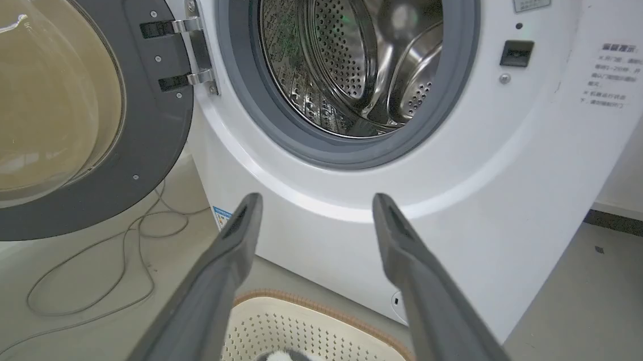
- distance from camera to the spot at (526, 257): 31.9 centimetres
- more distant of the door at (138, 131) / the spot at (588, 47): The door at (138, 131)
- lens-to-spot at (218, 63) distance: 43.3 centimetres
